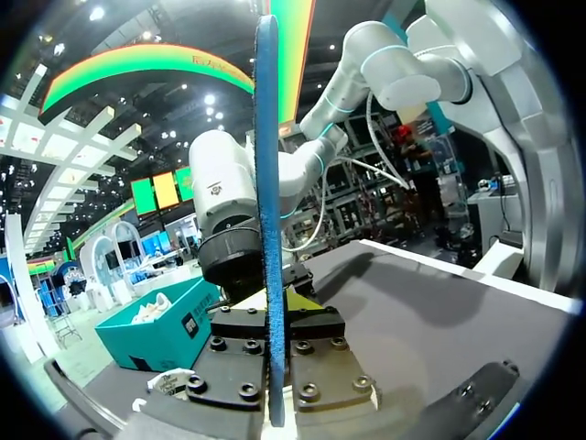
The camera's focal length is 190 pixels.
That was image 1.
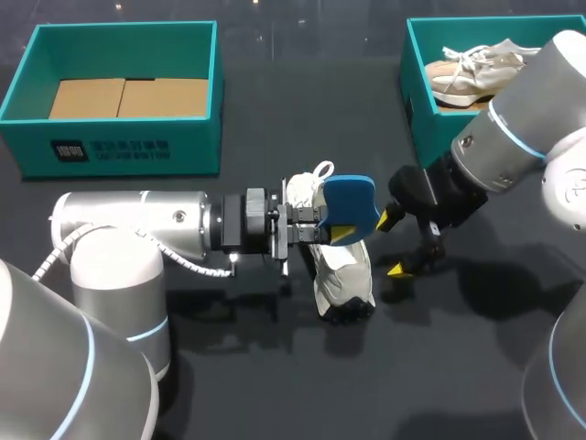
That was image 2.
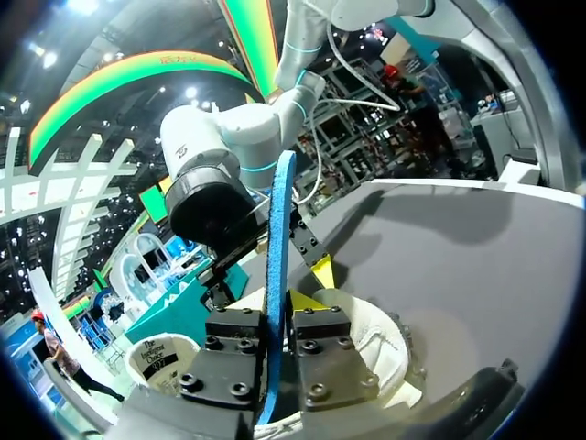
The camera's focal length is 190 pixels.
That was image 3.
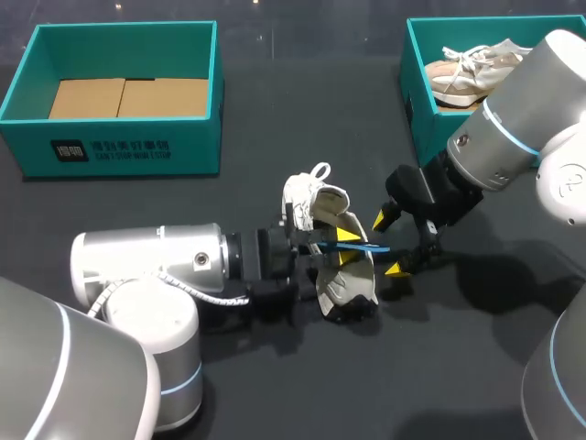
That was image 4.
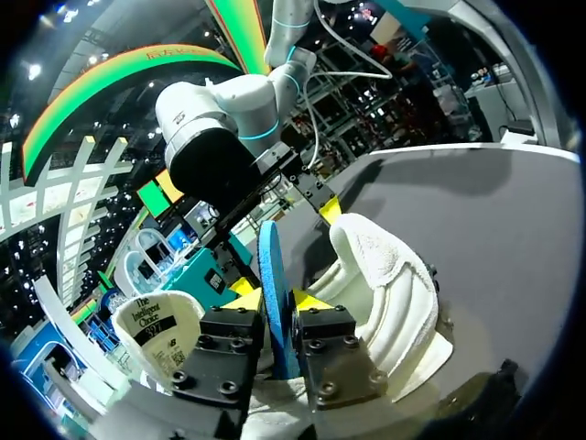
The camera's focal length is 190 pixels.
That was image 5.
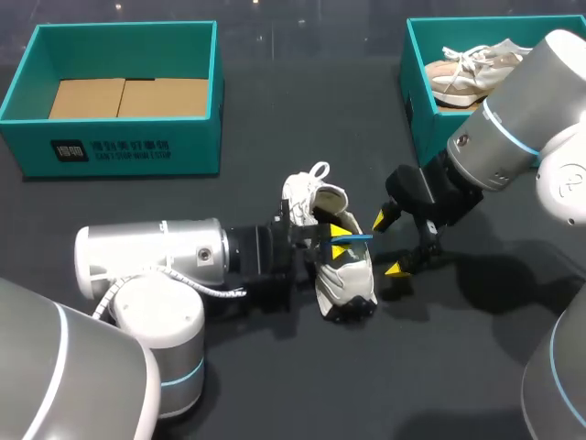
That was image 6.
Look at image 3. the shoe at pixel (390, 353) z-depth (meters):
0.08
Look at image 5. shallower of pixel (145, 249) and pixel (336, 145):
pixel (336, 145)
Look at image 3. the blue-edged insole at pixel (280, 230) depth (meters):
0.09
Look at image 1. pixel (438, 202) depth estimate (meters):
2.33
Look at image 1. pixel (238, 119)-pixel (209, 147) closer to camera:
pixel (209, 147)
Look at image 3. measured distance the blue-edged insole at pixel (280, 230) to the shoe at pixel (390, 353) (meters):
0.09
